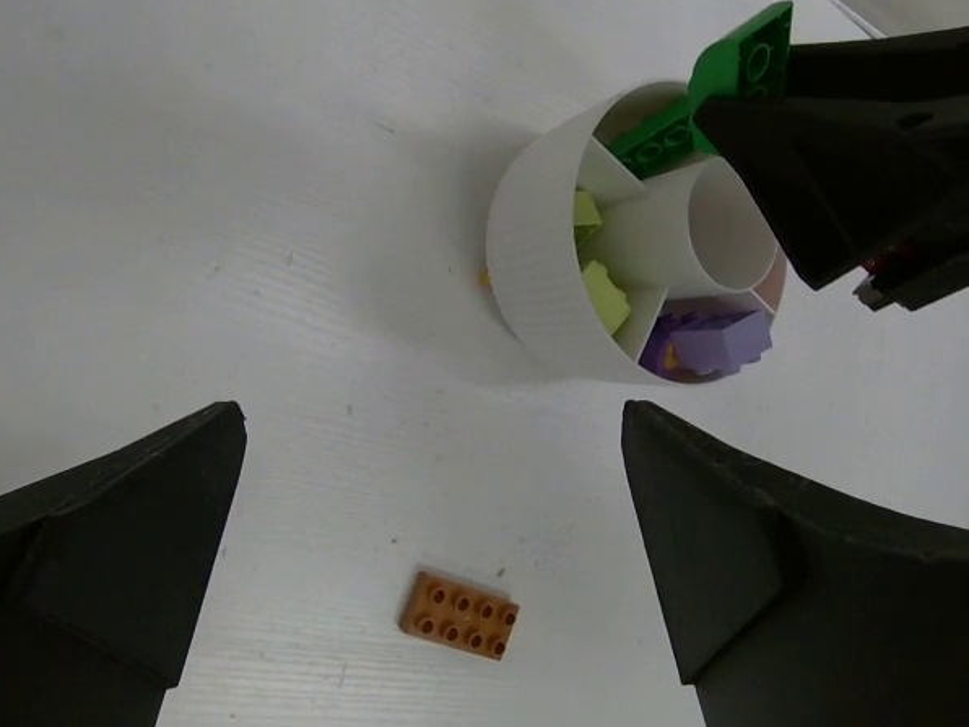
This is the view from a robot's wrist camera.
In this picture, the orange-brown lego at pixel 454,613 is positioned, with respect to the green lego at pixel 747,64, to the left.
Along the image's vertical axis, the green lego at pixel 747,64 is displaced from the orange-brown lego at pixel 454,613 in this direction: up.
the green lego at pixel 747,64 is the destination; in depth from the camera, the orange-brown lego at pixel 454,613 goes closer
